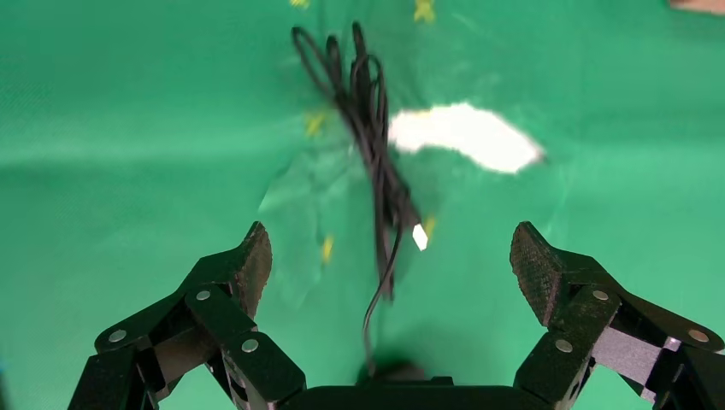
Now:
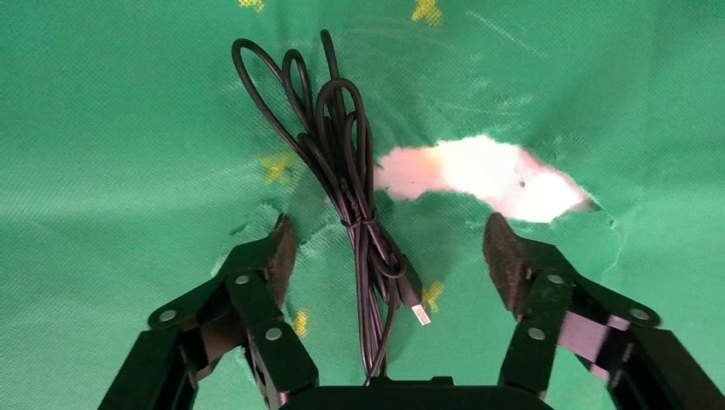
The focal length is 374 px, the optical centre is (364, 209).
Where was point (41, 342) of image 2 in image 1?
[122, 263]
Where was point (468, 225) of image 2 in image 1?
[454, 173]
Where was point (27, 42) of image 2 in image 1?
[136, 27]
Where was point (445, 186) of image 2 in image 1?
[437, 142]
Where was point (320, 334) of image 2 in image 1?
[341, 258]
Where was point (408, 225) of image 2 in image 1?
[410, 170]
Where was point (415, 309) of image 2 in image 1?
[415, 236]
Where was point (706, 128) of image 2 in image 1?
[623, 102]
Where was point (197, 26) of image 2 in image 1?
[260, 18]
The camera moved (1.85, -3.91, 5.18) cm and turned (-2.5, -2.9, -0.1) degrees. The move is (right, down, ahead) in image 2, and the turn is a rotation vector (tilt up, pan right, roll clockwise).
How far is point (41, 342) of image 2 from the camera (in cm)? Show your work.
Same point in image 1: (122, 263)
Lens distortion: small
Without the rotation = (122, 263) rotated by (2.5, 2.9, 0.1) degrees = (149, 245)
Disparity in x = 149 - 41 = 108 px
Pixels from centre = 149 - 364 = -215 px
Depth = (focal length * move right - pixels from centre * move ahead) / disparity = (374 * 1.85 - (-215) * 5.18) / 108 = (691.9 - (-1113.7)) / 108 = 1805.6 / 108 = 16.7 cm
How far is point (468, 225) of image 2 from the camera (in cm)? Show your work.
Same point in image 1: (454, 173)
Lens distortion: small
Without the rotation = (454, 173) rotated by (2.5, 2.9, 0.1) degrees = (475, 156)
Disparity in y = 156 - 225 = -69 px
Pixels from centre = 156 - 209 = -53 px
Depth = (focal length * move down - pixels from centre * move ahead) / disparity = (374 * (-3.91) - (-53) * 5.18) / (-69) = (-1462.34 - (-274.54)) / (-69) = -1187.8 / (-69) = 17.2 cm
